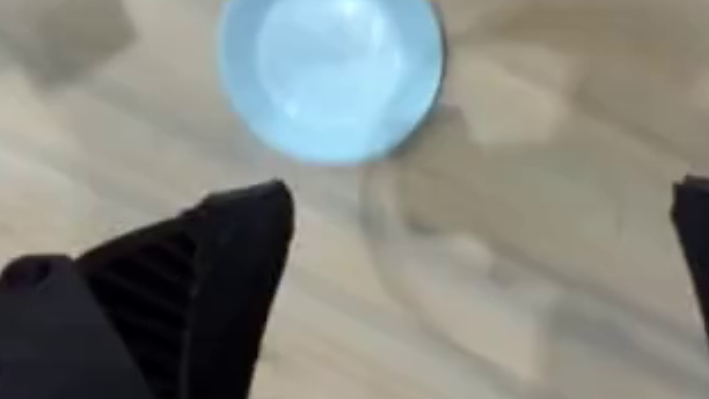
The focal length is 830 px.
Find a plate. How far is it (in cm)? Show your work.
Position in the image: (327, 19)
Edge pixels: (219, 52), (441, 52)
Size in the image = 441 - 219 = 222 px
Physical size ≈ 11.3 cm
Depth = focal length * physical size / size in the image = 830 * 11.3 / 222 = 42.2 cm
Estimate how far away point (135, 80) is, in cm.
43.6
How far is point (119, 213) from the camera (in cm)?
44.7
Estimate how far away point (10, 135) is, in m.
0.441
